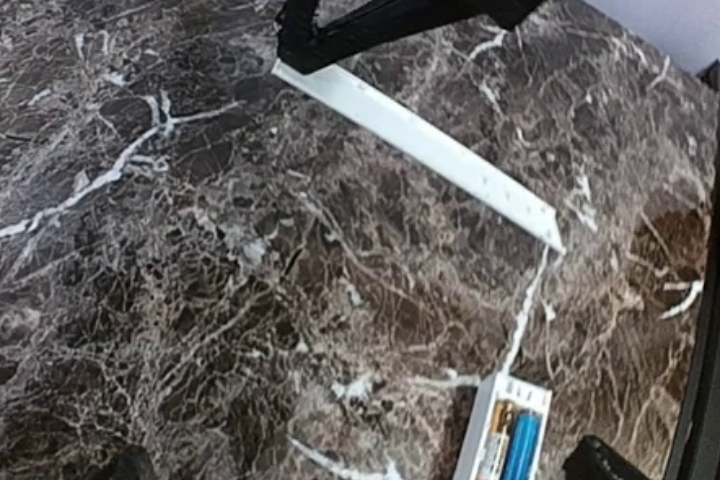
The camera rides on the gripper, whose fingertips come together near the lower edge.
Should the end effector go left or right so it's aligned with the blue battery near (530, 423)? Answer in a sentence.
For the blue battery near (530, 423), it's right.
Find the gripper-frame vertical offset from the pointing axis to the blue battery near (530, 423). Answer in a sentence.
The gripper's vertical error to the blue battery near (530, 423), expressed in its own frame, is 9.7cm down.
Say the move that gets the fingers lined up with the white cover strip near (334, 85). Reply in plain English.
1.0cm to the left and 3.4cm up to line up with the white cover strip near (334, 85).
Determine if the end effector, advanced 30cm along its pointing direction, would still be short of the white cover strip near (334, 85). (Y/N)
N
